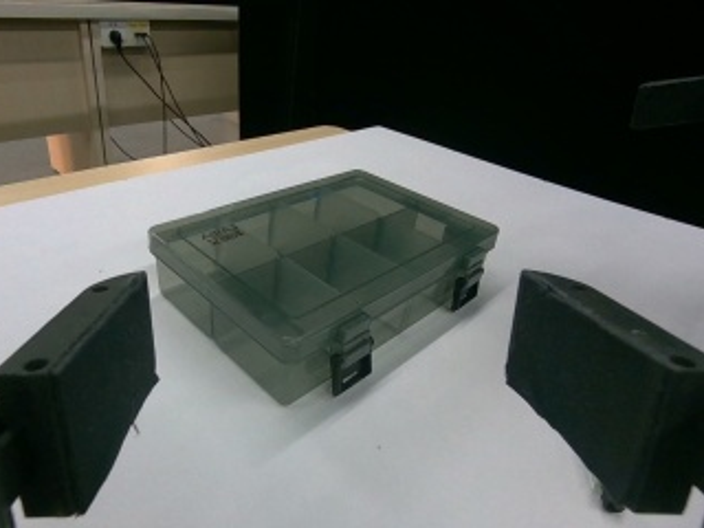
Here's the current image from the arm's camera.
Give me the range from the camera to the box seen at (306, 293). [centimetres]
Roughly 26.4cm.

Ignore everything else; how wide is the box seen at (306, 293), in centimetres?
Roughly 20.5cm.

